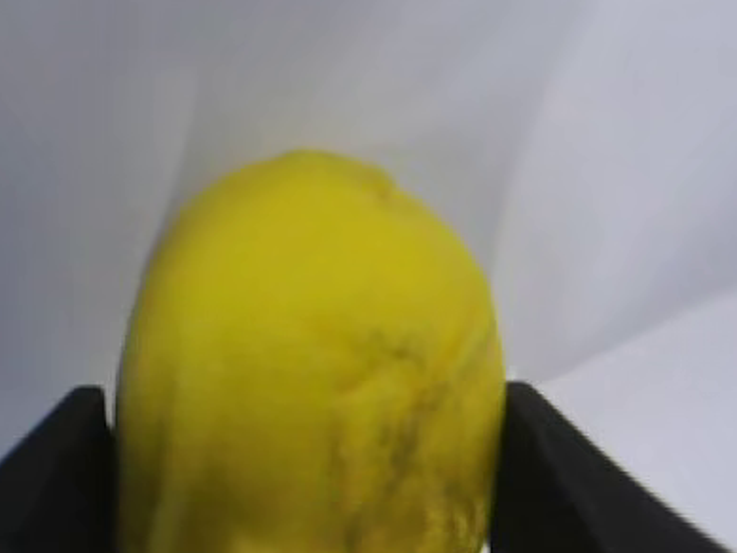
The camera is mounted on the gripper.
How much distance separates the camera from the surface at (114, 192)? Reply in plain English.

The range from the camera to the surface at (114, 192) is 12 centimetres.

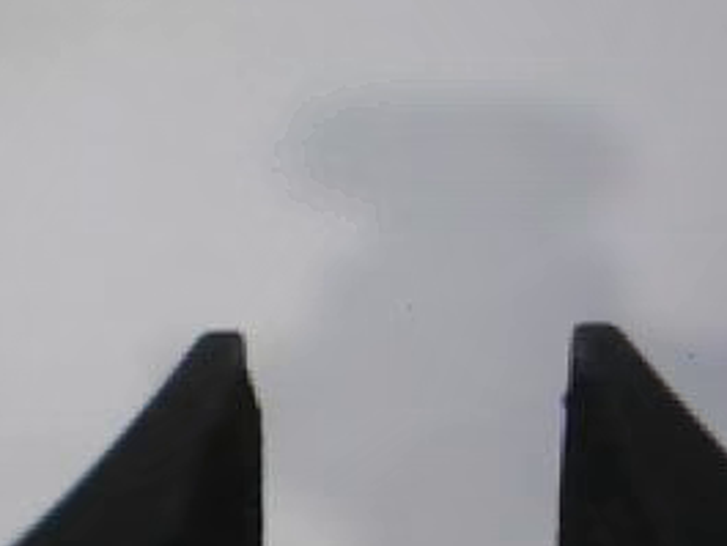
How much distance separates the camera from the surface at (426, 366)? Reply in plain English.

The range from the camera to the surface at (426, 366) is 38 centimetres.

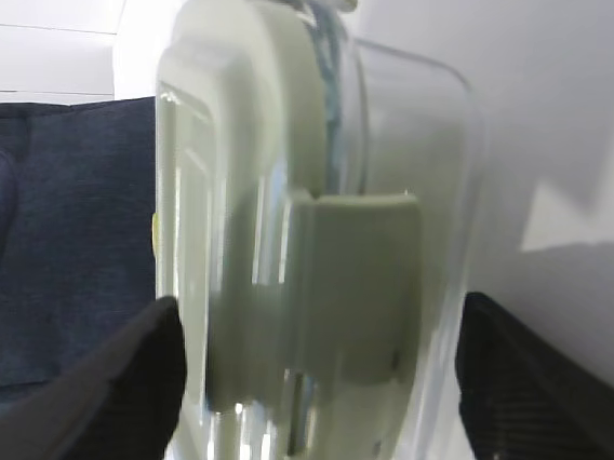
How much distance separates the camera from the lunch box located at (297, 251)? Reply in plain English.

The range from the camera to the lunch box located at (297, 251) is 9 centimetres.

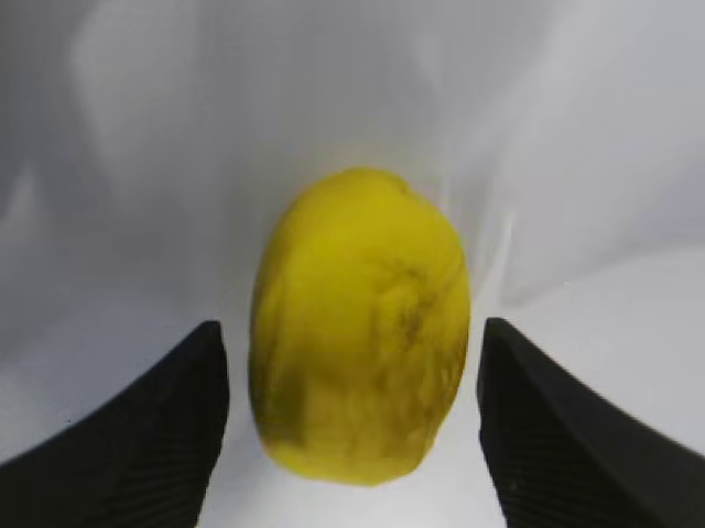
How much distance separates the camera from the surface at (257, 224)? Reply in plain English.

The range from the camera to the surface at (257, 224) is 13 centimetres.

